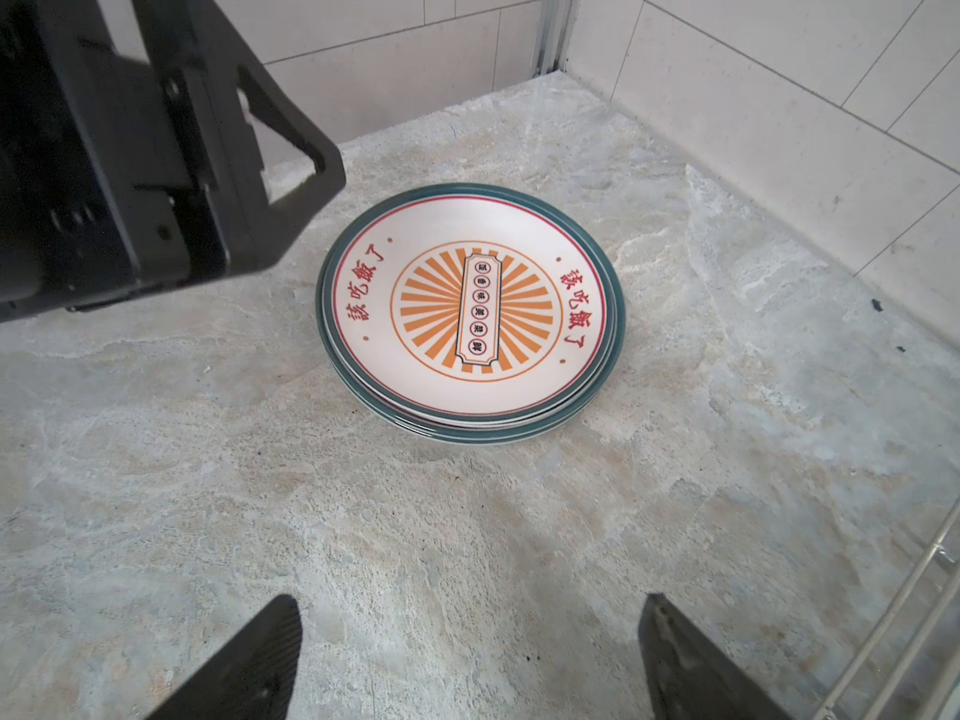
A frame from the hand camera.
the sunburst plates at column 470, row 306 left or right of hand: right
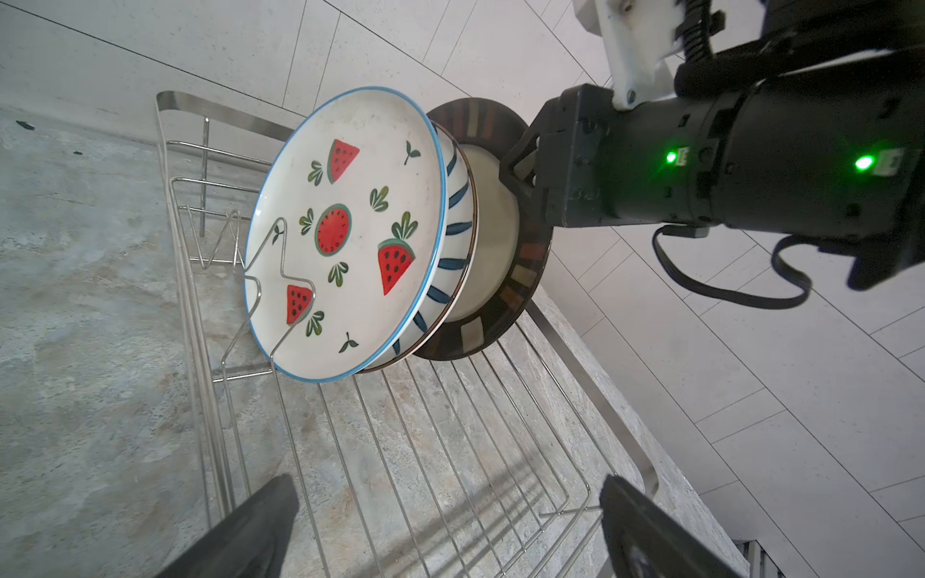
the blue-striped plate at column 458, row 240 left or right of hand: right
